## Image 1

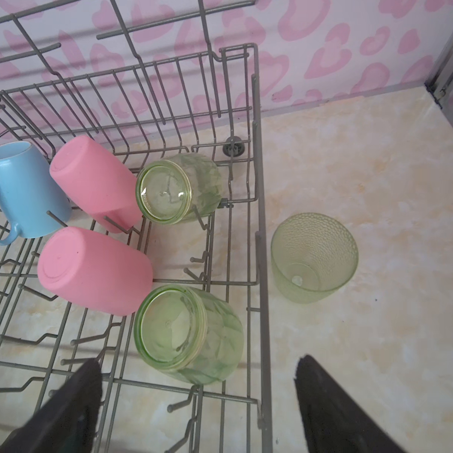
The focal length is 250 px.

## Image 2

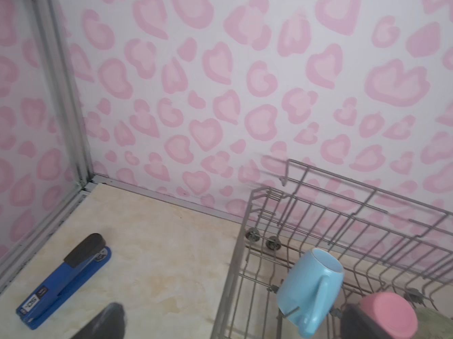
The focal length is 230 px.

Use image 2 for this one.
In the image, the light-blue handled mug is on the right.
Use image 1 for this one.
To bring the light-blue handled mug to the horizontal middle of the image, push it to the right.
